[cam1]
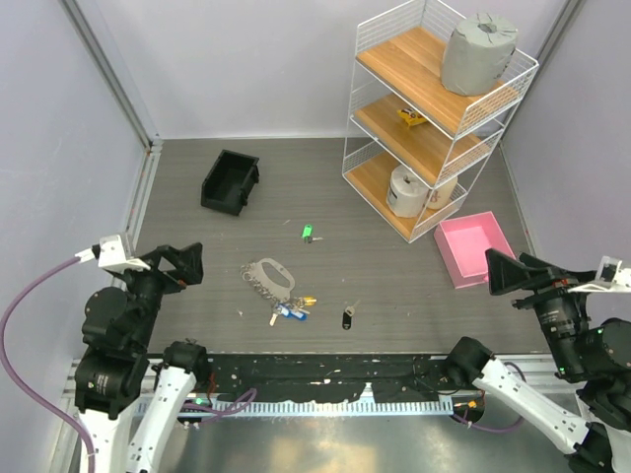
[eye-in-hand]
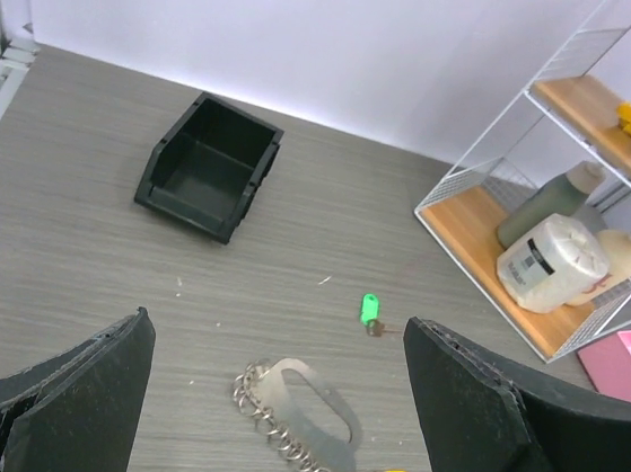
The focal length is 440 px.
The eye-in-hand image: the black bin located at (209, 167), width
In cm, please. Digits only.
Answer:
12
